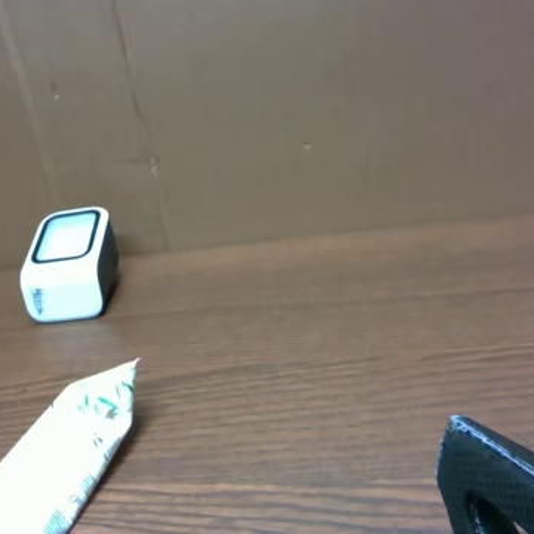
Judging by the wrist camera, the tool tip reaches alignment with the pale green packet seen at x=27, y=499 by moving down.
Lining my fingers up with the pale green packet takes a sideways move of 10.4 cm left.
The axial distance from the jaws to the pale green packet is 12.5 cm.
